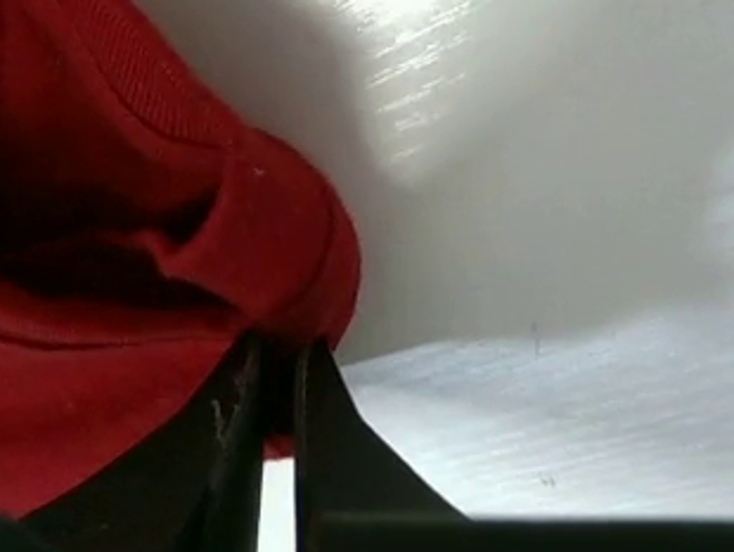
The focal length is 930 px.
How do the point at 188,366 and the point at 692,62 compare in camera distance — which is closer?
the point at 692,62

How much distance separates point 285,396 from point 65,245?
1.66 inches

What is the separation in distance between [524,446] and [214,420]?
0.06 meters

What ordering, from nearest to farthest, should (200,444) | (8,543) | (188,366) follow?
(8,543) → (200,444) → (188,366)

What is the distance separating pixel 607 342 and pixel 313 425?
0.165ft

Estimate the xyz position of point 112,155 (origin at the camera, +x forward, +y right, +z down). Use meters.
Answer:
(0.135, -0.038, -0.018)

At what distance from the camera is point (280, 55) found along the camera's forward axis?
0.12 meters

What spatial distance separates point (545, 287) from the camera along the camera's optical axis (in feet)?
0.44

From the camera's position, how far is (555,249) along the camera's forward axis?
5.08 inches

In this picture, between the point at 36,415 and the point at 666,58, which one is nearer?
the point at 666,58

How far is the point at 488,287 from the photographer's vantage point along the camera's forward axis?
0.14 metres

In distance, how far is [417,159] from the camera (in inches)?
5.00

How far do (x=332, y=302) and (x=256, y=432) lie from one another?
0.02 m

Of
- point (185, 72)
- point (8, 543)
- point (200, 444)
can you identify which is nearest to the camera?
point (8, 543)

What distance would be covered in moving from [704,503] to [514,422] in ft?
0.10

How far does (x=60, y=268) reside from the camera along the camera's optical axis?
0.15 m

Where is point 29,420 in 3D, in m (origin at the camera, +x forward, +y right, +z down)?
(0.165, -0.061, 0.026)

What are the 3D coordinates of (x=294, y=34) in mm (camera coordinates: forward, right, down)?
(121, -10, -32)

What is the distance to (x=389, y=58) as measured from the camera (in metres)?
0.12

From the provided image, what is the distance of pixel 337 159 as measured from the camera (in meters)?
0.13

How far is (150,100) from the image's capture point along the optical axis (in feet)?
0.41

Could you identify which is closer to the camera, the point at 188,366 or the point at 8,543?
the point at 8,543

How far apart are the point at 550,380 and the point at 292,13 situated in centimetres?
6.6
